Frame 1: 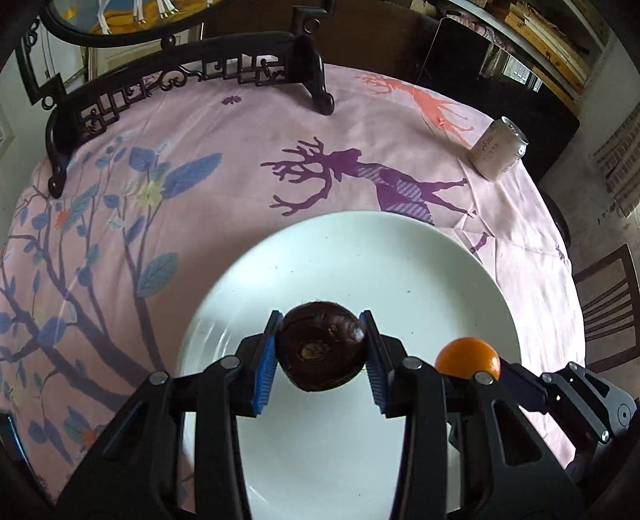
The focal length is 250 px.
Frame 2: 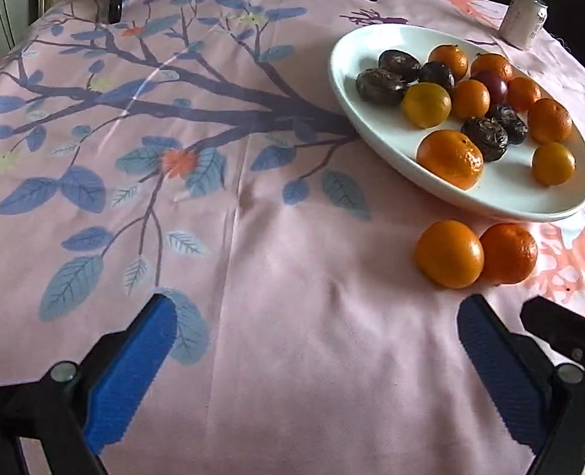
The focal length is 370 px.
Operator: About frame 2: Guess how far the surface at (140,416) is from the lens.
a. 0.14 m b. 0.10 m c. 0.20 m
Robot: a
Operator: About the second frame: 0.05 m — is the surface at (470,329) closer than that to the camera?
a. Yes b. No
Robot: b
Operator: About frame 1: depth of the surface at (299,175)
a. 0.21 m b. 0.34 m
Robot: a
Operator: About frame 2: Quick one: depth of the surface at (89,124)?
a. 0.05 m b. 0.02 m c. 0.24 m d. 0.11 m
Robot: c
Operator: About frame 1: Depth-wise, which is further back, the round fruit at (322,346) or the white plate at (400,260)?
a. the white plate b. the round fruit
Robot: a
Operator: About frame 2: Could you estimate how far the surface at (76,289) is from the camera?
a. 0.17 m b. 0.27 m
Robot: a
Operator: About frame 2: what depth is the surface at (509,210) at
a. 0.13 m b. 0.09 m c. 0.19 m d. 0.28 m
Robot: c
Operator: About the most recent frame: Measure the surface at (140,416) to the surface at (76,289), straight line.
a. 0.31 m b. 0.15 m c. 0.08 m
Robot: c
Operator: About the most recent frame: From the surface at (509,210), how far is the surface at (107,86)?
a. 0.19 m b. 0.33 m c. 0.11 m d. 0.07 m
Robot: b
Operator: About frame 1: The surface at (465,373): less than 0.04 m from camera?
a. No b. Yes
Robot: a
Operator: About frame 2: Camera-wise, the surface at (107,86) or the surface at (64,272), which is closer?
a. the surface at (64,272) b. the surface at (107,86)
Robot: a
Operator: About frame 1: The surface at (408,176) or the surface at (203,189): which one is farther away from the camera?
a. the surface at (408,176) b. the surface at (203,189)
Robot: a
